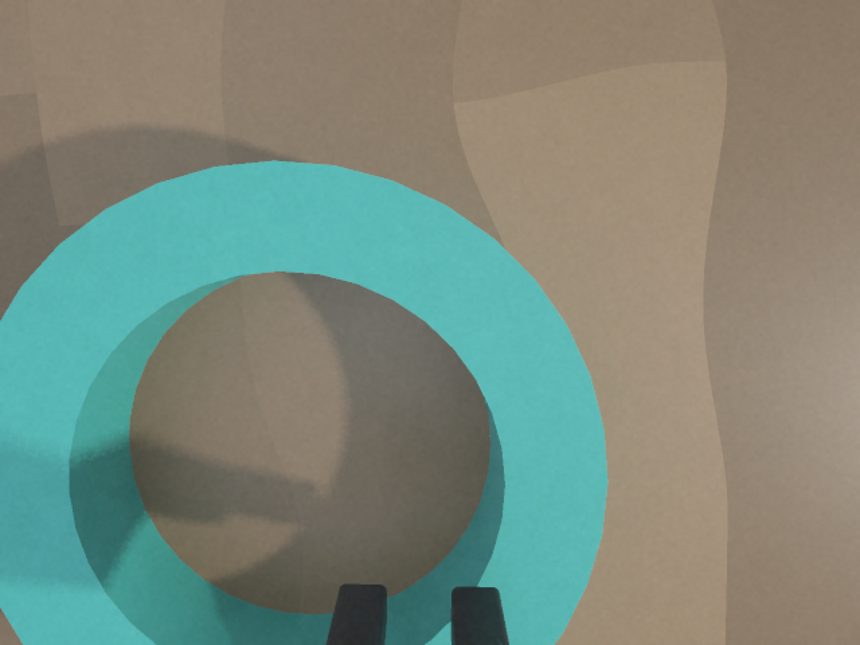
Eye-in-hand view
Point (511, 75) — depth?
A: 27.2cm B: 56.6cm C: 6.3cm D: 13.0cm
D
Estimate the straight-line distance from the gripper tips to the roll of tape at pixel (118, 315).
A: 7.2cm B: 3.8cm
A
how far do I still have to push forward to be even with point (171, 343)
A: 1.7cm B: 4.4cm C: 1.1cm D: 2.8cm
D
tcp to point (67, 125) along the approach axis, how far
A: 6.0cm B: 12.7cm C: 2.8cm
C
Should the hand be moved left or right to match up with point (511, 75)?
A: left B: right
B
How big is the sideways gap from the hand to point (171, 343), and which way?
A: right 5.1cm B: left 5.1cm
B
